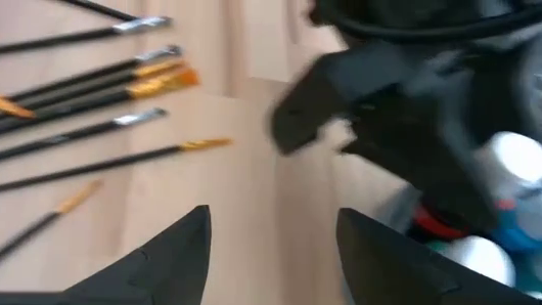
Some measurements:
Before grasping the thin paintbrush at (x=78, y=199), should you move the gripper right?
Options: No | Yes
No
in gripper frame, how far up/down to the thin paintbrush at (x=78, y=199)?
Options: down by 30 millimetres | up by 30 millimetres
down by 30 millimetres
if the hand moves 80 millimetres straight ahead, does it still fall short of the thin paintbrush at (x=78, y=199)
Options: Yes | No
Yes
